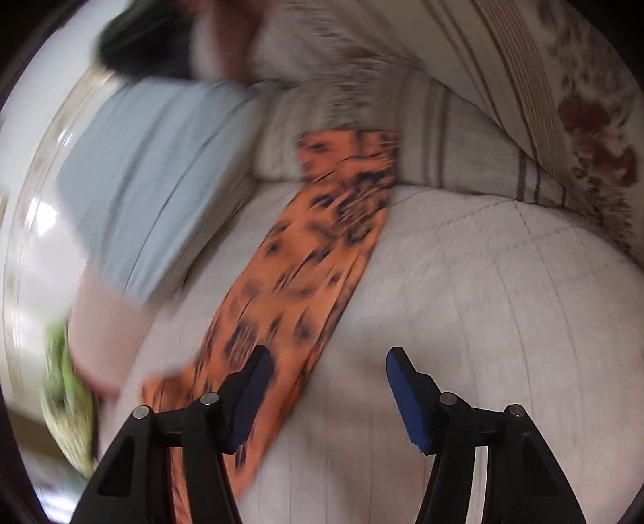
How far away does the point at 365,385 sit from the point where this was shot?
147 millimetres
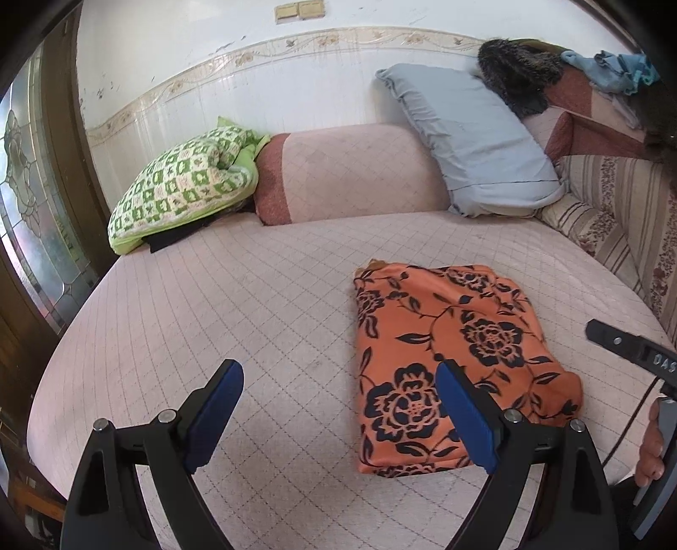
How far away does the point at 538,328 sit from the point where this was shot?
245 millimetres
